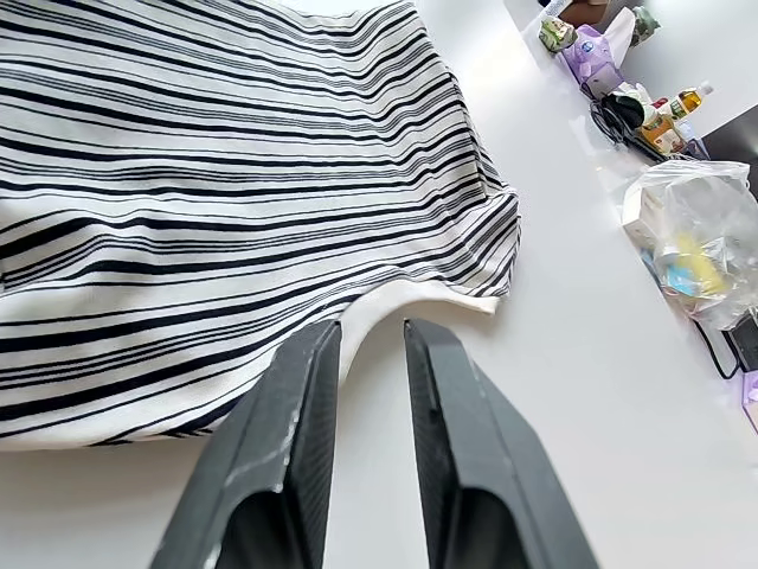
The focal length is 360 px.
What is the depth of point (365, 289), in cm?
19.4
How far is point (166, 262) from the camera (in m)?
0.148
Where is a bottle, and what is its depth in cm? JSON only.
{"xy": [688, 101], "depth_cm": 79.6}
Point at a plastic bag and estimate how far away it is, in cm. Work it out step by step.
Position in the image: (706, 216)
Edge pixels: (697, 161), (697, 319)
Size in the image = 319 − 161 = 158 px
True size ≈ 21.8 cm
Distance = focal length × true size / size in the image = 360 × 21.8 / 158 = 49.7 cm
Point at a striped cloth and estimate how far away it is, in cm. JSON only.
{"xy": [225, 168], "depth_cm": 18.8}
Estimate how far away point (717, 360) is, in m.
0.492
